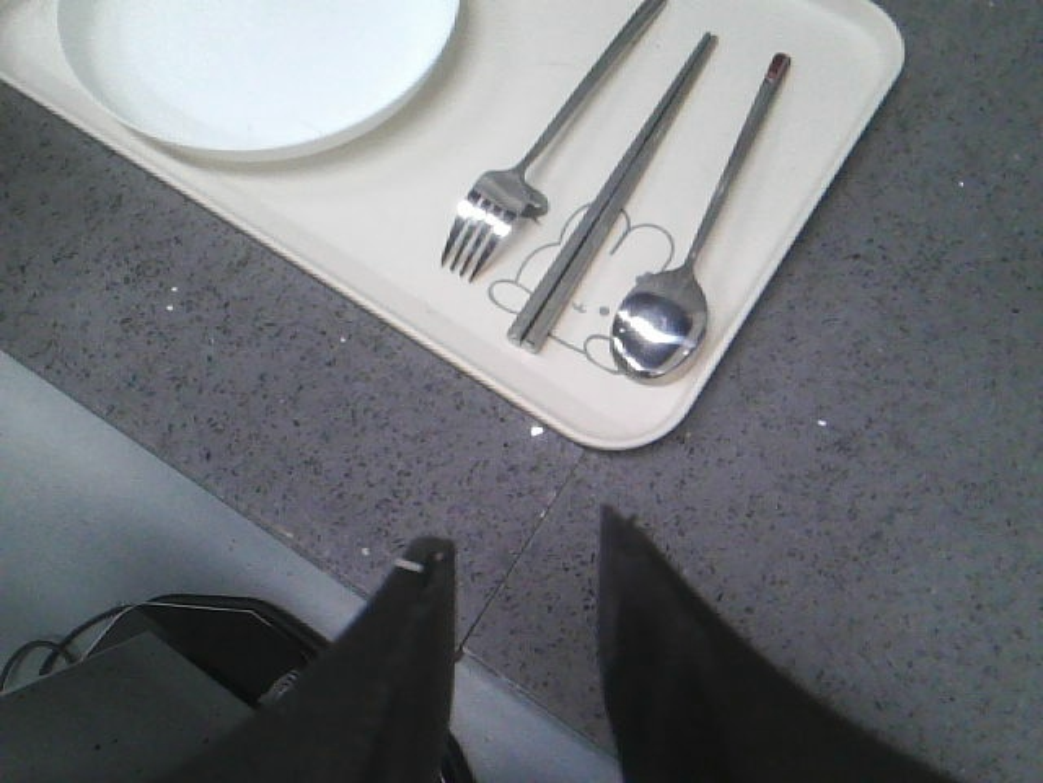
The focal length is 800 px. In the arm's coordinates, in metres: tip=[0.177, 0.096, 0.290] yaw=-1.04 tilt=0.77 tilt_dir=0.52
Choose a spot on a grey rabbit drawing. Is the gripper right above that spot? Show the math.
Grey rabbit drawing: pixel (600, 268)
Where the gripper would land: (533, 673)
Offset right in the image ≈ 0.032 m
Offset up in the image ≈ 0.162 m
Image right, in the arm's axes = (cos(yaw), sin(yaw)) = (cos(-1.04), sin(-1.04)) = (0.506, -0.862)
Image up, in the arm's axes = (-sin(yaw), cos(yaw)) = (0.862, 0.506)
Move = offset right × image right + offset up × image up = 0.032 × (0.506, -0.862) + 0.162 × (0.862, 0.506) = (0.156, 0.054) m
Goal = tip + move = (0.177, 0.096) + (0.156, 0.054) = (0.333, 0.150) m
Length of the move = √(0.156² + 0.054²) = 0.165 m
Lined up (within 0.02 m)? 0.165 ≥ 0.02, so no
